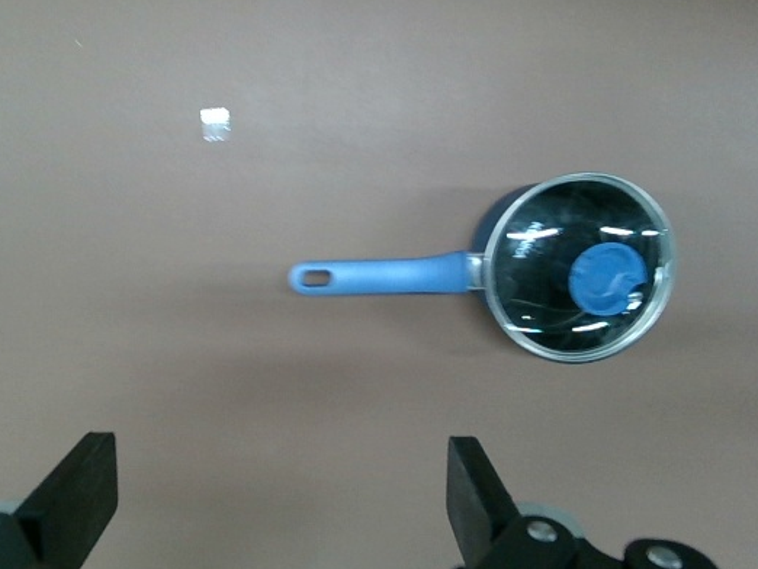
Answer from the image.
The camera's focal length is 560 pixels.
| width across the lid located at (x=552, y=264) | 175 millimetres. |
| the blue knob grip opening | 50 millimetres. |
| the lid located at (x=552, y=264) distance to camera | 511 millimetres. |
